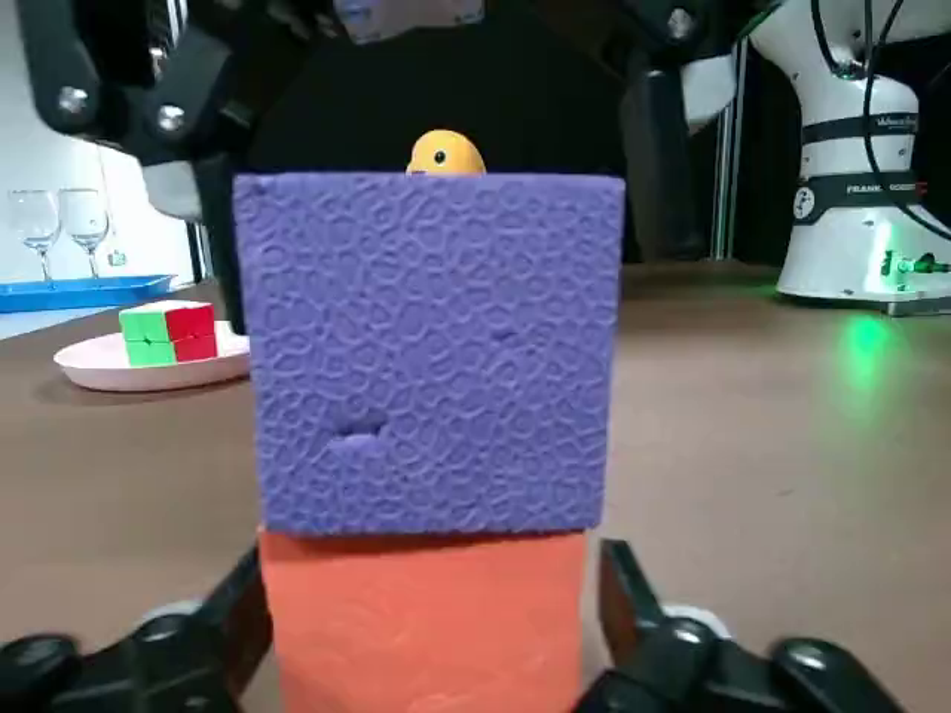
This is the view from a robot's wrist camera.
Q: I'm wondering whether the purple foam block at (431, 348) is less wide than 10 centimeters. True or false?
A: True
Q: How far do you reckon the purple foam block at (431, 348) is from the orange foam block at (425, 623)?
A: 5.3 centimeters
